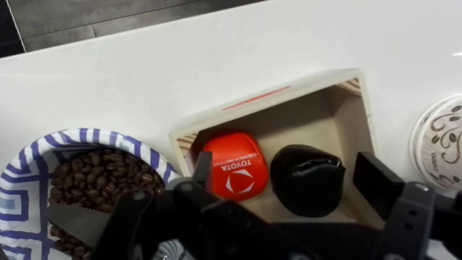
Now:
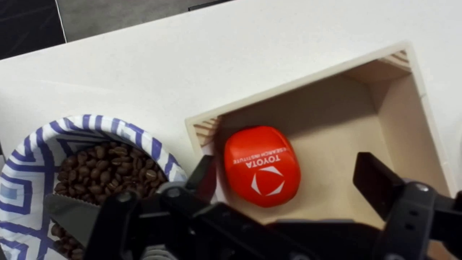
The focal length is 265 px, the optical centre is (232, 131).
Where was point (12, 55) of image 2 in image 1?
out of view
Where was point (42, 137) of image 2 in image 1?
[37, 151]
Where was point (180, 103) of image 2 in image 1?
[170, 109]
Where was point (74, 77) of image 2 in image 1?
[59, 84]
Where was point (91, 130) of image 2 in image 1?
[88, 143]
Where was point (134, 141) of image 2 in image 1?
[133, 152]
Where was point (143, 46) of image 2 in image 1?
[131, 54]
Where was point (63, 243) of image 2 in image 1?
[64, 243]
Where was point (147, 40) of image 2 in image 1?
[134, 48]
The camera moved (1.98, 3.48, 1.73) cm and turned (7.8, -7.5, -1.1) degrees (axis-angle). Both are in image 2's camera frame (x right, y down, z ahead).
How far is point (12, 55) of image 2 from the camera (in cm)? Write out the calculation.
Match in image 1: out of view, so can't triangulate
Depth ≈ 115.1 cm
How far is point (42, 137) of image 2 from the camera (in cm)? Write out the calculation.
Match in image 1: (37, 151)
Lens distortion: small
Corrected for the turn = (37, 151) rotated by (-7.8, 7.5, 1.1) degrees = (83, 182)
Disparity in y = 182 - 137 = 45 px
Pixels from centre = 182 - 131 = 51 px
Depth = (focal length · move down - pixels from centre · move ahead) / disparity = (265 · 3.48 - 51 · 1.73) / 45 = (922.2 - 88.23) / 45 = 833.97 / 45 = 18.5 cm
